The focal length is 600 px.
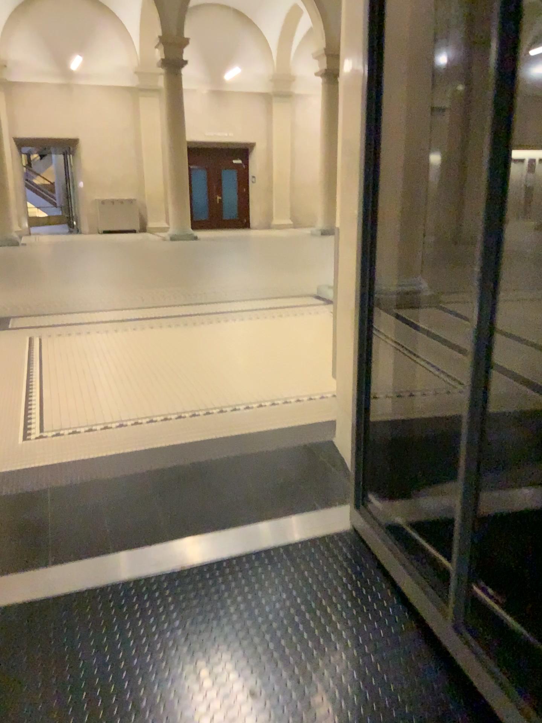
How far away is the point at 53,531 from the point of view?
221 cm

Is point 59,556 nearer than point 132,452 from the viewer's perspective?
Yes

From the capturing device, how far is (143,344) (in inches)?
197

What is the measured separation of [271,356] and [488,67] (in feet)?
10.5

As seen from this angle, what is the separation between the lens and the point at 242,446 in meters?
3.02

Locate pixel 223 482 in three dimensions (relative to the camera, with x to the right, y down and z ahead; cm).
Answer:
(-20, 56, 260)

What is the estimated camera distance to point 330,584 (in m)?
1.94

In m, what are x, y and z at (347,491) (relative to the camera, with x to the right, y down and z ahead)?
(0.32, 0.57, 2.48)

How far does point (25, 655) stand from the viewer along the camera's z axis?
1.63 meters

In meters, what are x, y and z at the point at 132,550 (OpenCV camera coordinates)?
(-0.47, 0.68, 2.07)

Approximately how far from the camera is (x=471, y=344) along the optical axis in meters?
1.60

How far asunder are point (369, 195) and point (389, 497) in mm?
1041

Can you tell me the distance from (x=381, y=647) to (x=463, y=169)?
1.34 meters

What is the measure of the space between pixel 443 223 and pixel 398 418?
2.15 ft

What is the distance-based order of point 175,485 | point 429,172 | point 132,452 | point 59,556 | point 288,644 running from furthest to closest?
point 132,452 → point 175,485 → point 59,556 → point 429,172 → point 288,644

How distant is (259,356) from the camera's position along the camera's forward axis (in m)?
4.59

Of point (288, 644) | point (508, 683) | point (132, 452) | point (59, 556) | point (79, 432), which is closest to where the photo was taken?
point (508, 683)

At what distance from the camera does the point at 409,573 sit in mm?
1822

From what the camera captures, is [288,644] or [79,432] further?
[79,432]

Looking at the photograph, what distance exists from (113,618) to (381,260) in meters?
1.37

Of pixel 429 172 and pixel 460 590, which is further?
pixel 429 172

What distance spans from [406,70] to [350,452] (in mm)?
1463

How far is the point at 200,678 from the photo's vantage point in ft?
5.17
